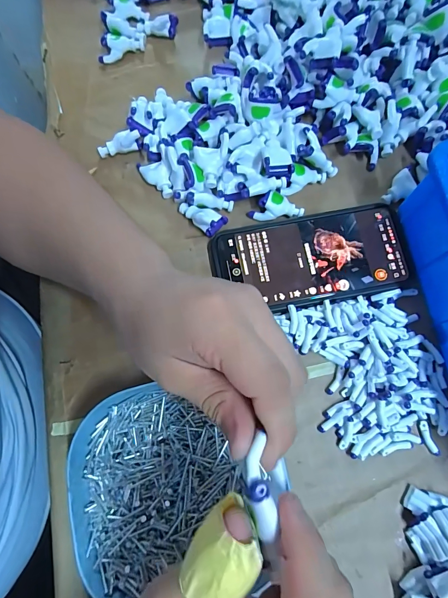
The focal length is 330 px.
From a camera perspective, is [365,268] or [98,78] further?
[98,78]

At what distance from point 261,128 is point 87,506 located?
1.069 ft

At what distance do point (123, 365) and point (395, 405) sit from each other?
0.701ft

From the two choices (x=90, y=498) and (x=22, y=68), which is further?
(x=22, y=68)

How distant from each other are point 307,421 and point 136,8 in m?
0.45

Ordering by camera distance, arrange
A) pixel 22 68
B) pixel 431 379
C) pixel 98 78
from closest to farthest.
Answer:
pixel 431 379
pixel 98 78
pixel 22 68

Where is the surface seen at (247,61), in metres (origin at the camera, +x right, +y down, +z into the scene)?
(0.024, -0.236, 0.333)

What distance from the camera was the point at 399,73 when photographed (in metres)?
0.33

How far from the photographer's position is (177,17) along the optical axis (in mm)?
371

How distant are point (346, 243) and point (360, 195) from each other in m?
0.06

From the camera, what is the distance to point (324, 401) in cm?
25.4

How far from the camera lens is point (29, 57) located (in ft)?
3.01

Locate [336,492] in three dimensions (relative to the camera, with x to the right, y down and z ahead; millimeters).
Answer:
(84, 144, 236)

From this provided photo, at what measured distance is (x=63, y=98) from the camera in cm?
34.7

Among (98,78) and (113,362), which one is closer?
(113,362)

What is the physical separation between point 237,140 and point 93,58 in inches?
7.83

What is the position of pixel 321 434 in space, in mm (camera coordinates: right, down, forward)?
(76, 105, 247)

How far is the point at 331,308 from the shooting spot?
0.861 ft

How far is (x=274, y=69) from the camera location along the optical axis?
0.31 m

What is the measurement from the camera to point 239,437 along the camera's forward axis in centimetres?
13.5

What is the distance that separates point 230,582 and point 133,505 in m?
0.13

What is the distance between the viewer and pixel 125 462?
237 mm

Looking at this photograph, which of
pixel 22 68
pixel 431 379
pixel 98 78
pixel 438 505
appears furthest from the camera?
pixel 22 68
